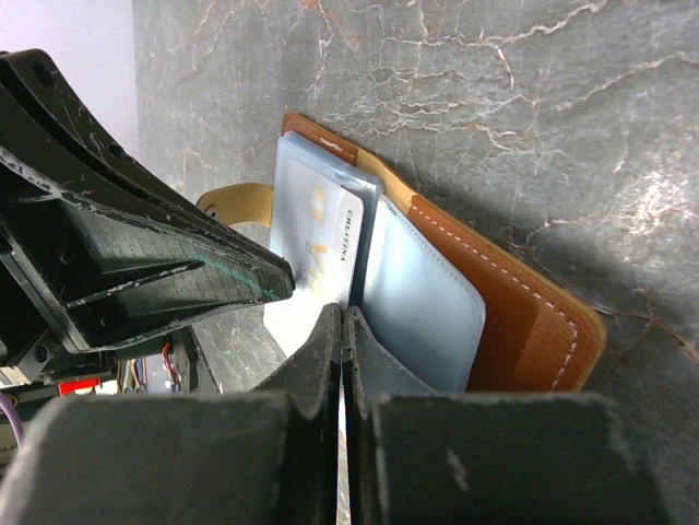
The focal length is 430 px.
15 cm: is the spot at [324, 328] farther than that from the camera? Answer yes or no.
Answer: no
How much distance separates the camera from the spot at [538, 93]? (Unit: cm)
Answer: Around 9.2 cm.
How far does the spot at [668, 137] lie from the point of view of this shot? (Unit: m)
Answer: Somewhere near 0.073 m.
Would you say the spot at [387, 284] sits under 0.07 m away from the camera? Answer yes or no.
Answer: no
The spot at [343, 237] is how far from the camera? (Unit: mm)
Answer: That's 140 mm.
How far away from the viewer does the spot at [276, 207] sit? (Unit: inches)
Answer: Estimated at 7.3 in.
